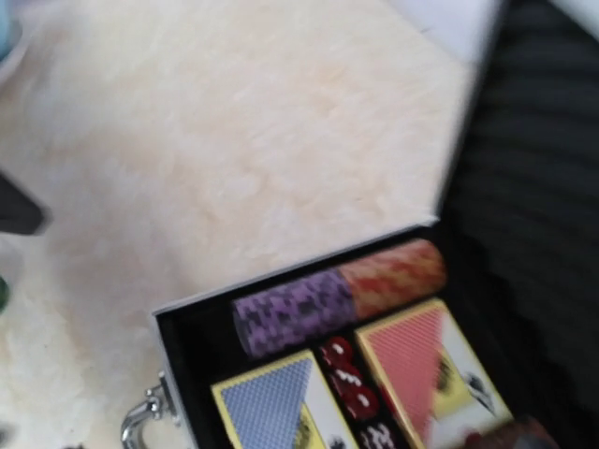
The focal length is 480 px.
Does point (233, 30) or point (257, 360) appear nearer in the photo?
point (257, 360)

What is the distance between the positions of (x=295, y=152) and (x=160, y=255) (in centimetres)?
14.8

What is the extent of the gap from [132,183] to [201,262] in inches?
3.79

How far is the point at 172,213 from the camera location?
0.366 metres

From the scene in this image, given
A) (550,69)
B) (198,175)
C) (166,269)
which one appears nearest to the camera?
(550,69)

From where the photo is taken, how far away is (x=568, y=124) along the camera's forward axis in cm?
18.9

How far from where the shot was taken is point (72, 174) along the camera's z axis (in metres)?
0.380

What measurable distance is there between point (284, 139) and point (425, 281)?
187 mm

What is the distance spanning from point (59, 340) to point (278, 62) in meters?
0.342

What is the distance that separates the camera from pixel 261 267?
13.62 inches

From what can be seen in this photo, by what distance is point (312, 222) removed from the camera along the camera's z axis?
0.373 metres

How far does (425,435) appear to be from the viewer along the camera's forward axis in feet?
0.857

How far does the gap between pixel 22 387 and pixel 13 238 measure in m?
0.121

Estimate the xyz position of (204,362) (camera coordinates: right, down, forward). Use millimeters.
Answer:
(-56, 85, 287)

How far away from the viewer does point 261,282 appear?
30.4cm

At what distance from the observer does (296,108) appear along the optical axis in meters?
0.446

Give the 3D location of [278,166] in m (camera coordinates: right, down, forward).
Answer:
(-0.014, -0.049, 0.403)

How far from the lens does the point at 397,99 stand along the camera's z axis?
46.8cm

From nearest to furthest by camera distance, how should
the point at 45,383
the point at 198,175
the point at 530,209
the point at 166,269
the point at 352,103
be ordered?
1. the point at 530,209
2. the point at 45,383
3. the point at 166,269
4. the point at 198,175
5. the point at 352,103

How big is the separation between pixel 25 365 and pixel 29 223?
14.9 cm

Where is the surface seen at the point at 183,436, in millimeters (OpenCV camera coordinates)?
(-68, 129, 273)

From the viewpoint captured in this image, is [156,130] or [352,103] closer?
[156,130]

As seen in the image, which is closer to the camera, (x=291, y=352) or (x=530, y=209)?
(x=530, y=209)
